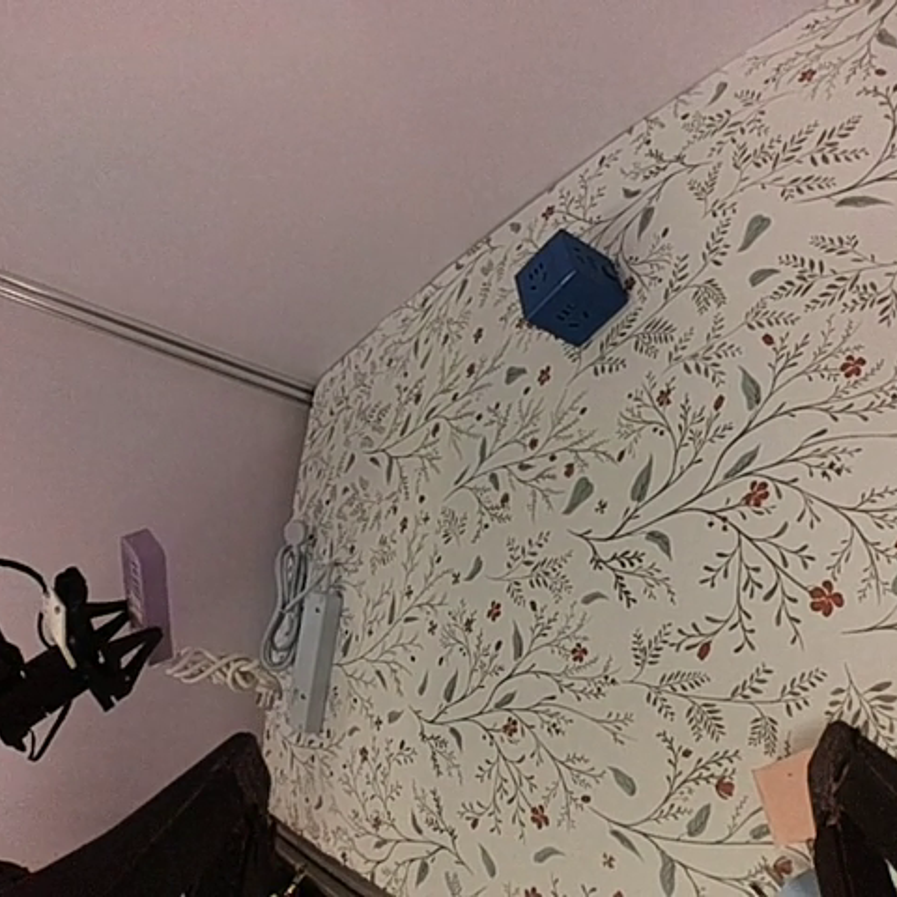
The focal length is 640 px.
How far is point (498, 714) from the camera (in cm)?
46.0
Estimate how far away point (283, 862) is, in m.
0.67
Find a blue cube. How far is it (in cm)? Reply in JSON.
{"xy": [569, 284], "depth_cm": 45.9}
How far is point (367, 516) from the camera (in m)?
0.74
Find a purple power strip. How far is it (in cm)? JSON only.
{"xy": [144, 565], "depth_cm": 53.1}
